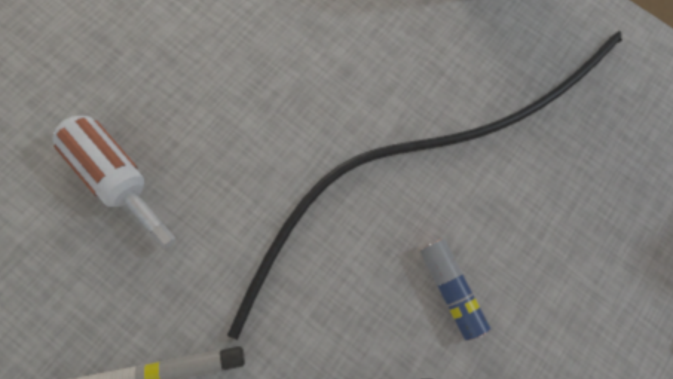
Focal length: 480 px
Q1. Can you see whether the surface at (541, 158) or the battery located at (455, 290) is farther from the camera? Reply in plain English.
A1. It's the surface at (541, 158).

Q2. Which object, the surface at (306, 135) or the screwdriver located at (107, 170), has more distance to the camera? Reply in plain English.
A2. The more distant is the surface at (306, 135).

Q3. Give an estimate of the distance between the battery located at (455, 290) and the screwdriver located at (107, 170). Reply in plain English.
A3. Best guess: 177 mm.

Q4. Find the depth of the surface at (577, 269). Reply in plain English.
A4. Estimated at 258 mm.

Q5. Depth ordering question: the pen located at (134, 378) in front of the surface at (608, 34) relative to the camera?
A5. yes

Q6. The surface at (379, 97) or the surface at (24, 283), farther from camera? Reply in plain English.
A6. The surface at (379, 97) sits farther back.

Q7. How much is the distance from the surface at (24, 283) to the pen located at (134, 378)? Reply in plain English.
A7. My estimate is 74 mm.

Q8. How long would a straight line from the surface at (28, 6) to the surface at (306, 135) be? Reply in plain English.
A8. About 173 mm.

